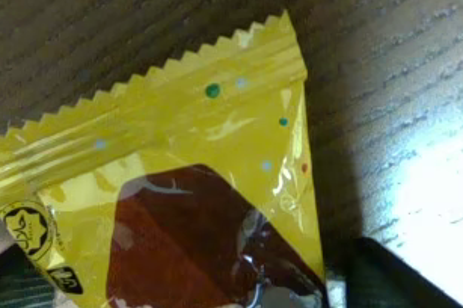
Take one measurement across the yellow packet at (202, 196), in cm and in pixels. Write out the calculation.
True span ≈ 4.9 cm
Opposite edges: (1, 217), (312, 185)
Apparent span = √((312 - 1)² + (217 - 185)²) = 313 px
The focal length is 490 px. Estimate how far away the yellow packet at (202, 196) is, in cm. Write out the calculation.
Distance = focal length · true span / apparent span = 490 · 4.9 / 313 = 7.7 cm
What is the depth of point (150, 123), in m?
0.075
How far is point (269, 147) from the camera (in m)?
0.075
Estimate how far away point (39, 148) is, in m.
0.077
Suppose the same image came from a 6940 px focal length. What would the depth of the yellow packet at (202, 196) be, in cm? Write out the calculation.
Distance = focal length · true span / apparent span = 6940 · 4.9 / 313 = 108.6 cm
